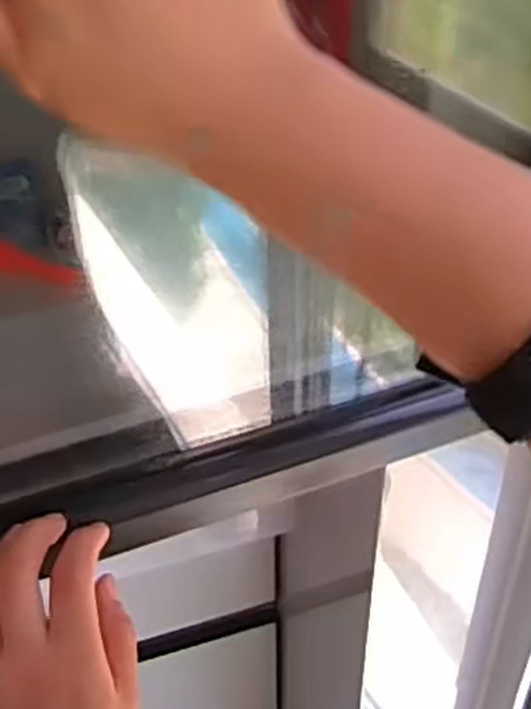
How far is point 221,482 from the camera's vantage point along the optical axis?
0.432 meters

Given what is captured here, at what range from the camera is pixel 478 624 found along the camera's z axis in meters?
0.862

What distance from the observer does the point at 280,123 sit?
0.868 feet

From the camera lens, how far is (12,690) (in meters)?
0.363

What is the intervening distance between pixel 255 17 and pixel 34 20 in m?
0.065

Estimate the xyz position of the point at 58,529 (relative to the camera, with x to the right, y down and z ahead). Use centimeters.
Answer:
(-9.6, 8.1, 40.4)

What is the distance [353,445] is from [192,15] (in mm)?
228

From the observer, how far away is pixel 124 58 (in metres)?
0.267

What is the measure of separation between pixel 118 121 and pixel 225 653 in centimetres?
123.9

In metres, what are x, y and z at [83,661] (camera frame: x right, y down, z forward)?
(-0.078, 0.132, 0.373)

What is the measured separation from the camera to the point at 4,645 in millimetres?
367

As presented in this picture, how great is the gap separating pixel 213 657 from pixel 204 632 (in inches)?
14.46

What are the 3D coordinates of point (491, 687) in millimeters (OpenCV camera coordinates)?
(226, 334, 866)

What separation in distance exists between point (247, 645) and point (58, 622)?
107.9 cm

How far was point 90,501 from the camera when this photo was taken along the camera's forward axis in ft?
1.387

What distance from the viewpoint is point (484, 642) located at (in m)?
0.856

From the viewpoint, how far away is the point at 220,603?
1034 mm
